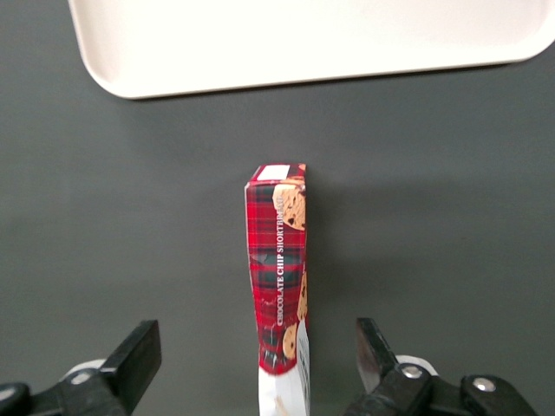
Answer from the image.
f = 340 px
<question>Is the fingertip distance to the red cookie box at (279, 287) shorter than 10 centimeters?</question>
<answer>yes</answer>
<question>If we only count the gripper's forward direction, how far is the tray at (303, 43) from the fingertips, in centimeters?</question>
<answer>13.2</answer>
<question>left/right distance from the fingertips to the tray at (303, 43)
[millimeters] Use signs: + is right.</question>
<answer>+31</answer>
